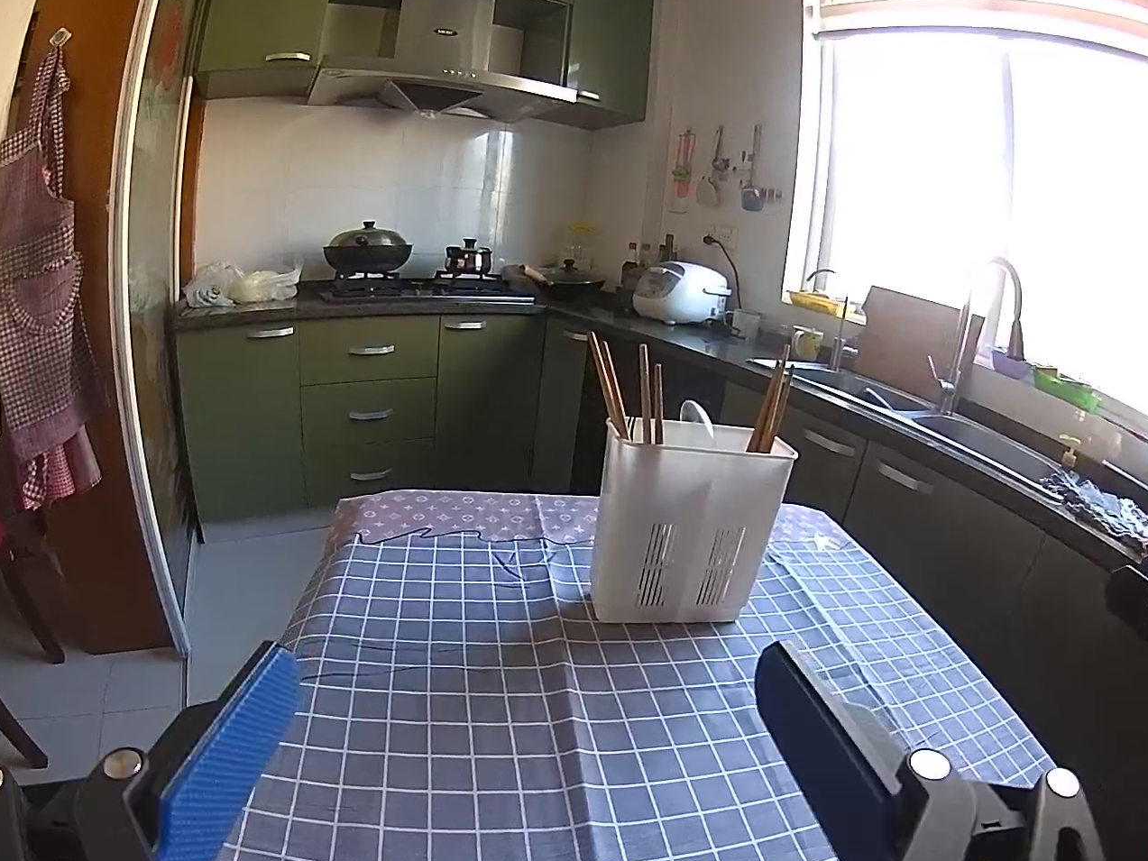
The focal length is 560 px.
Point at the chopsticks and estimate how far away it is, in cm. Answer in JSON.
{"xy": [610, 395], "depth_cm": 38.3}
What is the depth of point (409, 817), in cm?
26.8
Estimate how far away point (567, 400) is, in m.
1.902
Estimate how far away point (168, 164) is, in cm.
119.2
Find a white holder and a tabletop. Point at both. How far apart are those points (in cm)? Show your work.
White holder: at (689, 527), depth ≈ 40.6 cm
Tabletop: at (531, 805), depth ≈ 28.3 cm
Difference across the image ≈ 19.5 cm
Depth difference = 40.6 - 28.3 = 12.3 cm
Total distance = sqrt(difference across the image^2 + depth difference^2) = sqrt(19.5^2 + 12.3^2) = 23.1 cm
